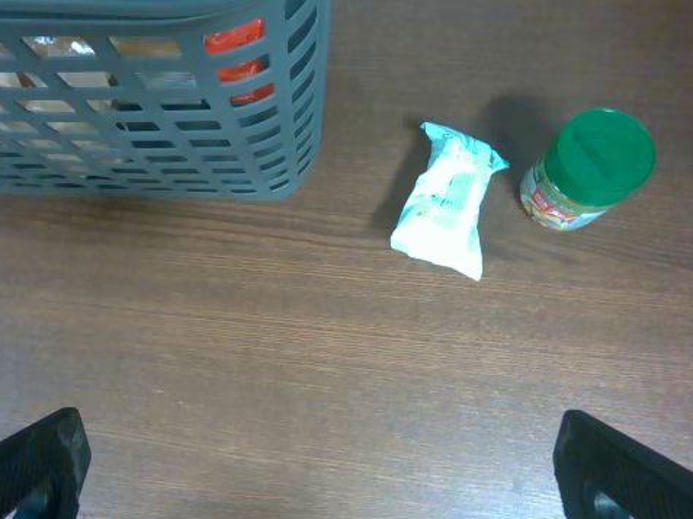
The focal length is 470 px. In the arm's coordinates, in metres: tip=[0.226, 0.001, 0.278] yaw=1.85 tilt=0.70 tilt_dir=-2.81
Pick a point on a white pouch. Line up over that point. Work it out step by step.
White pouch: at (446, 218)
Going straight down, the gripper lands at: (340, 404)
Offset right in the picture ≈ 0.084 m
Offset up in the picture ≈ 0.139 m
Picture right, in the arm's axes = (cos(yaw), sin(yaw)) = (cos(1.85), sin(1.85)) = (-0.276, 0.961)
Picture up, in the arm's axes = (-sin(yaw), cos(yaw)) = (-0.961, -0.276)
Move = offset right × picture right + offset up × picture up = 0.084 × (-0.276, 0.961) + 0.139 × (-0.961, -0.276) = (-0.157, 0.042) m
New position = tip + move = (0.226, 0.001) + (-0.157, 0.042) = (0.069, 0.043) m
Length of the move = √((-0.157)² + 0.042²) = 0.163 m
Lined up before the move (within 0.02 m)? 0.163 ≥ 0.02, so no
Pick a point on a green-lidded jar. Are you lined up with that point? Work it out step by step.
Green-lidded jar: at (589, 166)
Going straight down, the gripper lands at: (340, 404)
Offset right in the picture ≈ 0.173 m
Offset up in the picture ≈ 0.158 m
Picture right, in the arm's axes = (cos(yaw), sin(yaw)) = (cos(1.85), sin(1.85)) = (-0.276, 0.961)
Picture up, in the arm's axes = (-sin(yaw), cos(yaw)) = (-0.961, -0.276)
Move = offset right × picture right + offset up × picture up = 0.173 × (-0.276, 0.961) + 0.158 × (-0.961, -0.276) = (-0.200, 0.123) m
New position = tip + move = (0.226, 0.001) + (-0.200, 0.123) = (0.026, 0.124) m
Length of the move = √((-0.200)² + 0.123²) = 0.235 m
Lined up (within 0.02 m)? 0.235 ≥ 0.02, so no
